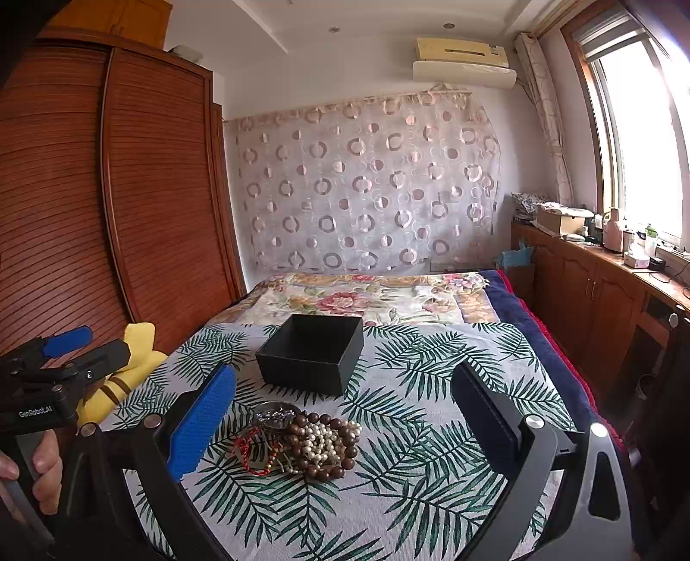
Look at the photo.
**Tell me the distance from the viewpoint to the spot at x=563, y=373. Give it in metres.**
Approximately 0.58 metres.

**Would the black box at x=312, y=351 be more than 0.2 metres from the camera in this shot? Write 1 for yes and 0 for no.**
1

**Is the spot at x=437, y=249 further back in the scene than the spot at x=530, y=321? Write 1 for yes and 0 for no.**
1

**Say the depth of the spot at x=303, y=69. Give it in metres.**
About 1.73 metres.

**The spot at x=394, y=458 from the black box at x=312, y=351, distance in metres?**
My estimate is 0.25 metres.

**How far does the camera sit from the spot at x=394, y=458 in metres?**
I'd say 0.24 metres.

